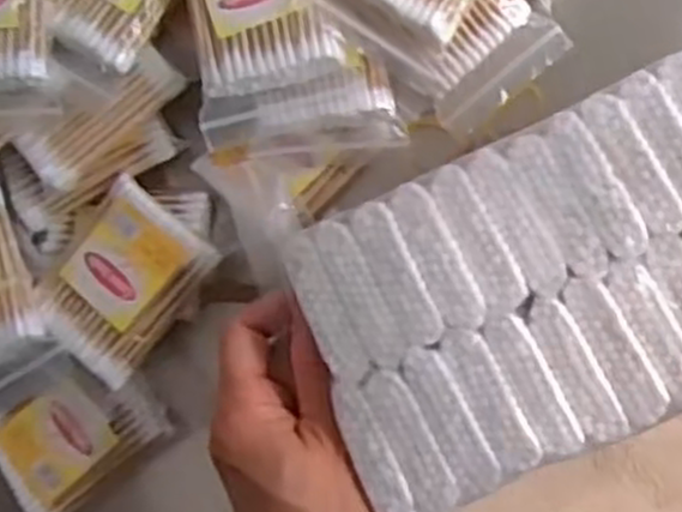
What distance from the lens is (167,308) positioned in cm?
41.8

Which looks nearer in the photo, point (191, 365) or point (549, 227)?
point (549, 227)

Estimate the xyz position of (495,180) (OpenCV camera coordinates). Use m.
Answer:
(0.056, -0.027, 0.344)

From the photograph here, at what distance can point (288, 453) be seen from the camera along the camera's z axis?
358mm

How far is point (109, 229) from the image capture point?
0.415 m

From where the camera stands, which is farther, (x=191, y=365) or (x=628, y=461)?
(x=628, y=461)

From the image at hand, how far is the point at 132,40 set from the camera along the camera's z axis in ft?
1.335

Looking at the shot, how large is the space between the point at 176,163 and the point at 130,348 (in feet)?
0.316

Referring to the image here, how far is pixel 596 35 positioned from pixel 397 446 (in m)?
0.197

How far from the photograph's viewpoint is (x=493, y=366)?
0.343 meters

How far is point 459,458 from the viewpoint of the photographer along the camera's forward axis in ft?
1.131

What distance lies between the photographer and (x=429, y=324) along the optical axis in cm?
34.6

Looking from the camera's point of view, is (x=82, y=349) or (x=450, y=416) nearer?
(x=450, y=416)

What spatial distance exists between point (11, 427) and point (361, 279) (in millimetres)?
185

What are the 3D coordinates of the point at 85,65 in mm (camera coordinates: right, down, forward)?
(-106, -80, 408)

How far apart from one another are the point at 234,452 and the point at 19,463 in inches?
4.91

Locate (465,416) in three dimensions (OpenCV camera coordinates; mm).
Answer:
(45, 57, 344)

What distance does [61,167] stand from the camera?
0.412 m

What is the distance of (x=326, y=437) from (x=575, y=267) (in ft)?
0.366

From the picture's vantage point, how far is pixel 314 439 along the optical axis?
364 mm

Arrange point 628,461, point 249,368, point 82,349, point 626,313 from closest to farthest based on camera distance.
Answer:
point 626,313
point 249,368
point 82,349
point 628,461

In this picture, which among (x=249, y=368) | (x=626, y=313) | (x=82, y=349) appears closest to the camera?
(x=626, y=313)

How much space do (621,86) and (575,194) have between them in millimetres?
42
